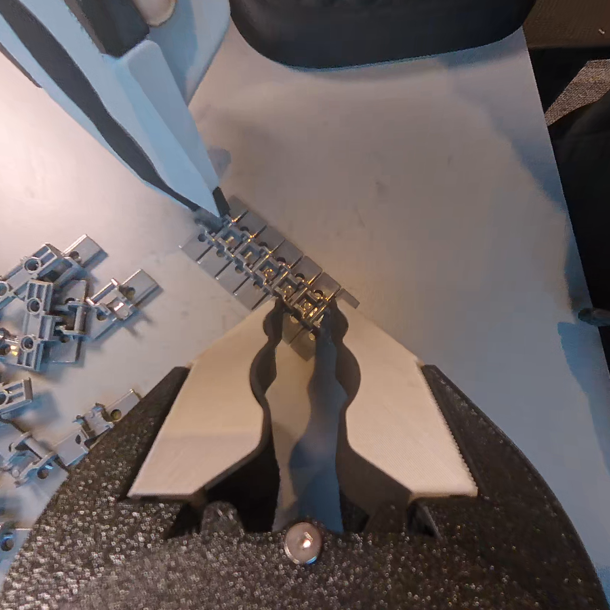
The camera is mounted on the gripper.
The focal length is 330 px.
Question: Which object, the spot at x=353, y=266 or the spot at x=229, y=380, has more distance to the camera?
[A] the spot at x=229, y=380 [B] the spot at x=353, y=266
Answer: B

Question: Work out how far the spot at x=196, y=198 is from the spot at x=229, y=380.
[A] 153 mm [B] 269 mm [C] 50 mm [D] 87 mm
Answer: D

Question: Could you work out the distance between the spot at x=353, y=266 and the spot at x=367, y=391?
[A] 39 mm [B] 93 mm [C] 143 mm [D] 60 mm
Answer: B

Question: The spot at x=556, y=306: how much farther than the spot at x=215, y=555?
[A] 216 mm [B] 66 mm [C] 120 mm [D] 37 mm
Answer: C

